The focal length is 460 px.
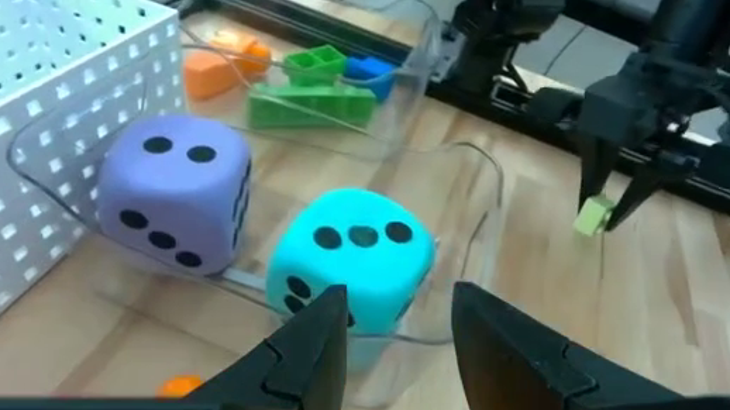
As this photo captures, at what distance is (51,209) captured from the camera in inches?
10.96

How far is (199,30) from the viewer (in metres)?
0.547

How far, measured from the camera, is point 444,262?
375 mm

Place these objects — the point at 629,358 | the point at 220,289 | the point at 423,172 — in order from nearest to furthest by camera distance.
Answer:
the point at 220,289, the point at 629,358, the point at 423,172

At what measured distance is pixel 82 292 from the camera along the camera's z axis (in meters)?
0.292

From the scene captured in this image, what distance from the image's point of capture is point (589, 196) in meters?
0.410

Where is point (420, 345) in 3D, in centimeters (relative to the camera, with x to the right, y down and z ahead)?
(3.9, 9.8, 31.5)

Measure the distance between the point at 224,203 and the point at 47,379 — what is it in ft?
0.459

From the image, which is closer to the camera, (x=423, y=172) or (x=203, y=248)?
(x=203, y=248)

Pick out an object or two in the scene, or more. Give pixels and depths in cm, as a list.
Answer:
- teal die [351,258]: 25.0 cm
- brick [595,217]: 40.7 cm
- purple die [175,188]: 26.1 cm

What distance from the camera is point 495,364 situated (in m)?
0.078

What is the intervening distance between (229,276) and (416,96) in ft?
1.084

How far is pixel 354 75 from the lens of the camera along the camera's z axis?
1.662 feet

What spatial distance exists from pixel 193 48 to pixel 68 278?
0.889 ft

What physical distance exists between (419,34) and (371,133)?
0.234 meters

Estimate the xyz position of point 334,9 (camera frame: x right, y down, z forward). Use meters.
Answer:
(-0.043, -0.276, 0.652)

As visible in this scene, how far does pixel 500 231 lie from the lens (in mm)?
416
